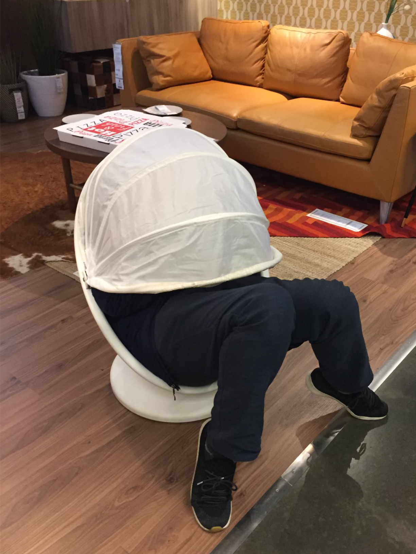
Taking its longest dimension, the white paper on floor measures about 27 cm.
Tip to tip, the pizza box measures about 51 cm.
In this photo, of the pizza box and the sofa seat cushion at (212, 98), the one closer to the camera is the pizza box.
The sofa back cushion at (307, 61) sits 403 cm from the camera.
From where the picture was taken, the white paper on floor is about 364 cm away.
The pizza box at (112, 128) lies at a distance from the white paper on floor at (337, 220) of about 111 cm.
